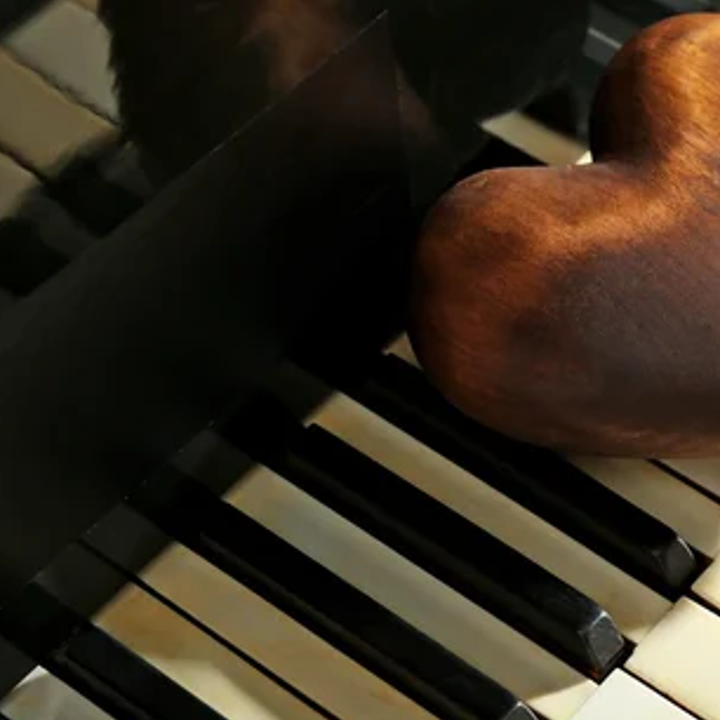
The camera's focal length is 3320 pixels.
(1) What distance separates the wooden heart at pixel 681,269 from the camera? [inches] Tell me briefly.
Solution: Somewhere near 27.3 in.
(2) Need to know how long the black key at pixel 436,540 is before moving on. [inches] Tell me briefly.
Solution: About 3.8 in, I think.
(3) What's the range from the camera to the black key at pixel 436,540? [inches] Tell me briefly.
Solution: Its depth is about 28.2 in.
